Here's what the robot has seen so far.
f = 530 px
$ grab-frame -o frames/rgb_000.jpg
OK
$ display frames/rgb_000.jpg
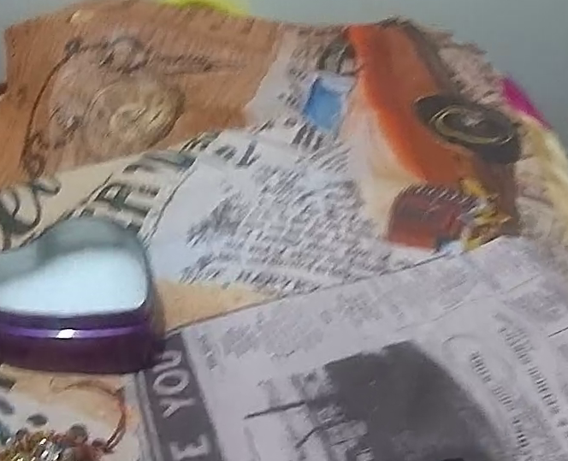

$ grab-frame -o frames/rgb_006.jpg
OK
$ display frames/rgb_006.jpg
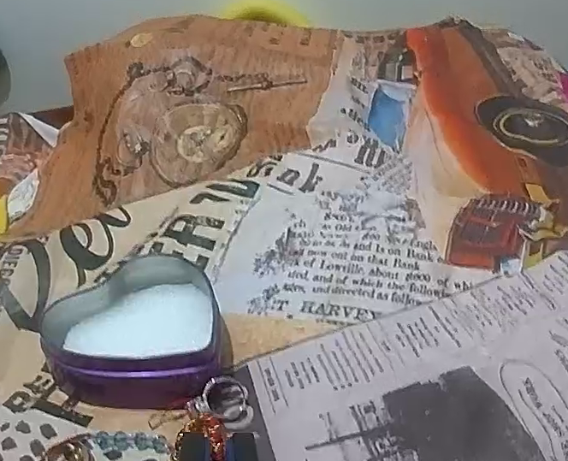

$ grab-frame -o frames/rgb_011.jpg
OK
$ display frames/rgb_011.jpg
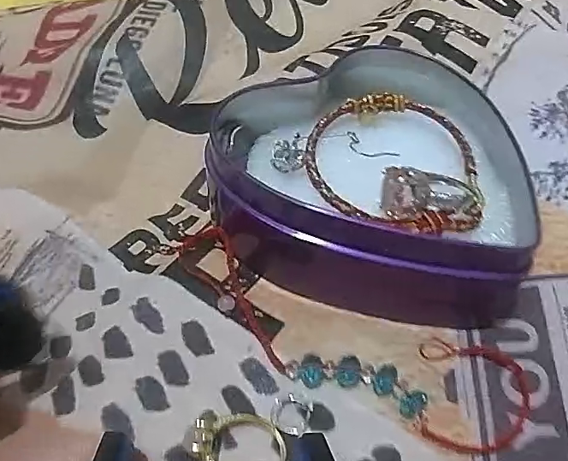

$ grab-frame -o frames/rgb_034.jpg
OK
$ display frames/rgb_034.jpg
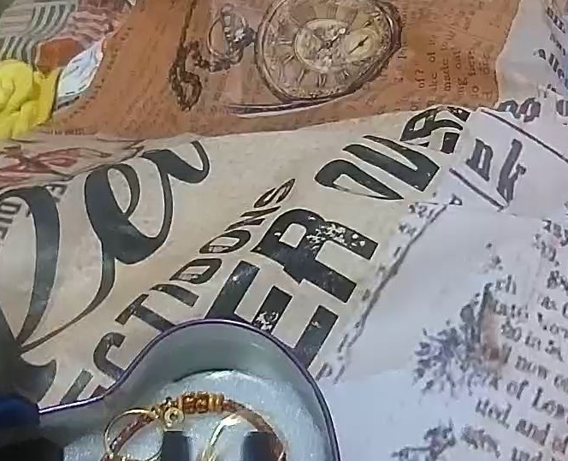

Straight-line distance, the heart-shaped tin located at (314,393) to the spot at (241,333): 3.0 centimeters.
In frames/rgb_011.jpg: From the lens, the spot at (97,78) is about 25.0 centimeters away.
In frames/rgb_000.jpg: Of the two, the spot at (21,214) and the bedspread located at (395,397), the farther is the spot at (21,214).
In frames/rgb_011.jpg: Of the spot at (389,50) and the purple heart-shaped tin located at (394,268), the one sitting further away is the spot at (389,50).
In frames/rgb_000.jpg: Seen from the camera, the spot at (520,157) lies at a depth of 61.2 centimeters.
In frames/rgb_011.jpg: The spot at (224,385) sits 13.2 centimeters from the camera.
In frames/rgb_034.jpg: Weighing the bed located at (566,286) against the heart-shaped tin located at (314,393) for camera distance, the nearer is the heart-shaped tin.
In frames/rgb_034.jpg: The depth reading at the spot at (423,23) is 41.2 centimeters.
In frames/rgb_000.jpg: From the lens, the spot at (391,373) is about 24.1 centimeters away.
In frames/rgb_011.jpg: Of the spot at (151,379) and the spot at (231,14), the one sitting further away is the spot at (231,14).
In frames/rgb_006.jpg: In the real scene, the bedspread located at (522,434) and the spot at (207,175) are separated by 47.8 centimeters, point to point.
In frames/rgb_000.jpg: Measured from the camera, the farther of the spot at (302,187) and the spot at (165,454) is the spot at (302,187).
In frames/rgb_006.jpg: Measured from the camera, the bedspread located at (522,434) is 21.3 centimeters away.
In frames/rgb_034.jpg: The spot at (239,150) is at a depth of 28.5 centimeters.
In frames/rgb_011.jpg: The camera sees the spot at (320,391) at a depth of 13.3 centimeters.
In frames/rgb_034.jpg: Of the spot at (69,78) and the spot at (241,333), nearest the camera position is the spot at (241,333).
